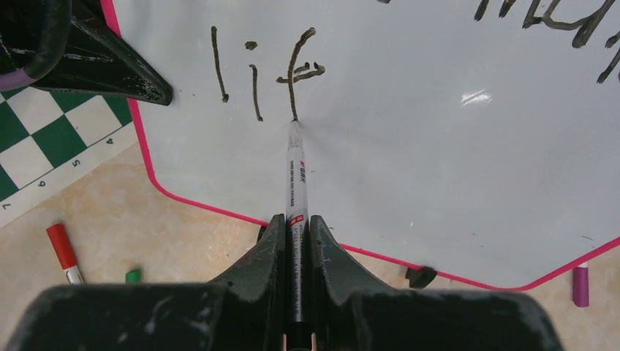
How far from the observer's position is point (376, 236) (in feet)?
0.890

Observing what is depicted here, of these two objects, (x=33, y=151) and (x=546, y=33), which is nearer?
(x=546, y=33)

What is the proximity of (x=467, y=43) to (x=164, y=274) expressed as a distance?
1.014 ft

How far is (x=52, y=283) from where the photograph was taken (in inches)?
11.68

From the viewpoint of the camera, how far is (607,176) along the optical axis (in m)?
0.183

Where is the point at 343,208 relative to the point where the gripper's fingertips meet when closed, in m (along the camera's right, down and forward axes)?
(0.031, 0.004, 0.104)

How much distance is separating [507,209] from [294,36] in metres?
0.183

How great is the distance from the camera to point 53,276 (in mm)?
297

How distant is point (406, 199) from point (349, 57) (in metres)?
0.116

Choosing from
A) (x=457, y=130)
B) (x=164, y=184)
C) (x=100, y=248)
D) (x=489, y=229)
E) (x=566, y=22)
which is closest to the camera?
(x=566, y=22)

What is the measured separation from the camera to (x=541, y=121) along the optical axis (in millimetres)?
166

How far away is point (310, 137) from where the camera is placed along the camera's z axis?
0.674 ft

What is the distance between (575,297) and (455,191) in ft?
0.784

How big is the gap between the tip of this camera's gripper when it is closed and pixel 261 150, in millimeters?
88

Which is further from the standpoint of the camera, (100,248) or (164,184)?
(100,248)

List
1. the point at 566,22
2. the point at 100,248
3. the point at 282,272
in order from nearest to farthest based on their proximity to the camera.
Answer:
the point at 282,272
the point at 566,22
the point at 100,248

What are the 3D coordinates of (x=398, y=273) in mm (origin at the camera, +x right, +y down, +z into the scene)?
(88, 96, 317)

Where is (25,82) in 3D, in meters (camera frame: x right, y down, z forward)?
(-0.137, -0.046, 0.150)

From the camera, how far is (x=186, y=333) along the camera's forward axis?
0.031 meters

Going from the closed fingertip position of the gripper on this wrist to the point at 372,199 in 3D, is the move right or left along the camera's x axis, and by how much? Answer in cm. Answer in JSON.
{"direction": "right", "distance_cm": 5.0}

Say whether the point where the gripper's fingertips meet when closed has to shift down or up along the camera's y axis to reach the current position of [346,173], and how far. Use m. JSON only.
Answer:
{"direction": "up", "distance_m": 0.024}

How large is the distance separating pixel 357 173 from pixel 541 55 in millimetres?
119

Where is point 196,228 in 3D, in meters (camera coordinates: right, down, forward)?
(-0.111, 0.049, 0.305)

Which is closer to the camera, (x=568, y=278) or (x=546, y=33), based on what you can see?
(x=546, y=33)

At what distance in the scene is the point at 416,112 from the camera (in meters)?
0.177

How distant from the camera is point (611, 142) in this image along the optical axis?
16.7 centimetres

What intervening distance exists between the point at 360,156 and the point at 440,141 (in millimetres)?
50
